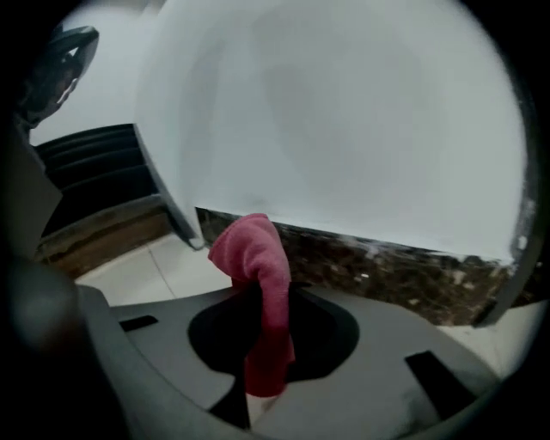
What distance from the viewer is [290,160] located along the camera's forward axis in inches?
6.32

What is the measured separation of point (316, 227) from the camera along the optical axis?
155mm

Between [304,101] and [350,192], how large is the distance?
0.399ft

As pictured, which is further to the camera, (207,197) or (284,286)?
(207,197)

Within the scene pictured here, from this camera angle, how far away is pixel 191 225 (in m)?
0.36

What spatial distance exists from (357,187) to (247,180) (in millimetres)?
162

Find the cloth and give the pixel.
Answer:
(262, 259)

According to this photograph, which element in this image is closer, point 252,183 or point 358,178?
point 358,178

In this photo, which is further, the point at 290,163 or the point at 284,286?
the point at 290,163

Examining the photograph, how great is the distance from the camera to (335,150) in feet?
0.42

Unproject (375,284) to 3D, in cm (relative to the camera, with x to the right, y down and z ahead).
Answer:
(12.2, 8.5, 12.1)

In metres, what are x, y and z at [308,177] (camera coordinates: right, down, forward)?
(0.042, -0.047, 0.155)

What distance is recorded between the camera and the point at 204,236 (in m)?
0.32

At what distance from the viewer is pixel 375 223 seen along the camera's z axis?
0.414 ft

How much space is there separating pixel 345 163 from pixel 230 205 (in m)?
0.21

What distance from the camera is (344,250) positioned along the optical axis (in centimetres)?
13.6

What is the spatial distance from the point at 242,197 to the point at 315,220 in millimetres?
131

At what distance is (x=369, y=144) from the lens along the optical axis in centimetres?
10.9
